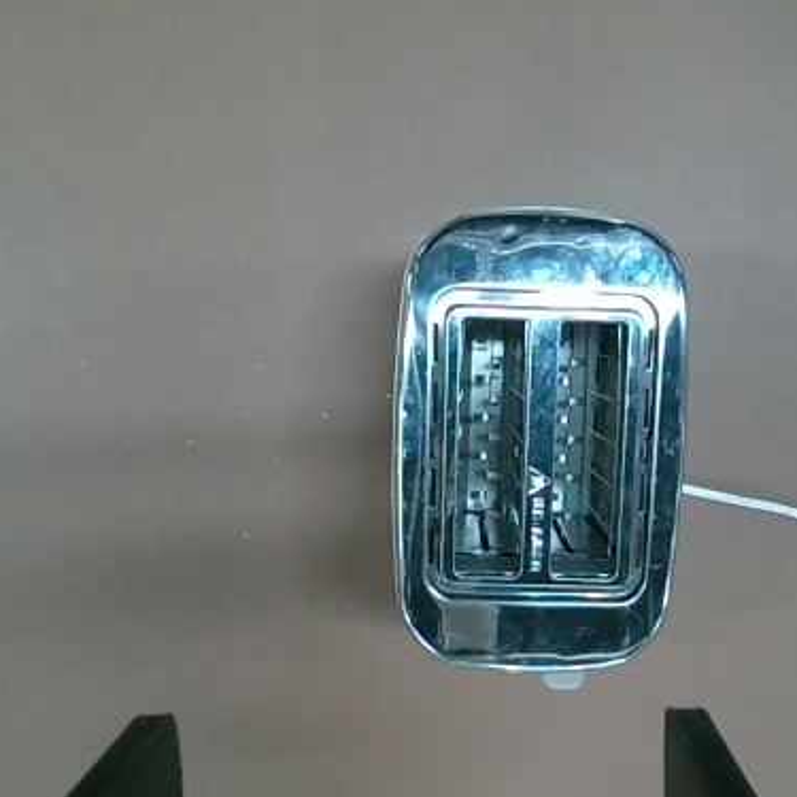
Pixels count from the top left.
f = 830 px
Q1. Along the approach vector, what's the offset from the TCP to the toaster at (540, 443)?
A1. 27.8 centimetres

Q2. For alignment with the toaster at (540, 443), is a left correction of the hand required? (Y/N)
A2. N

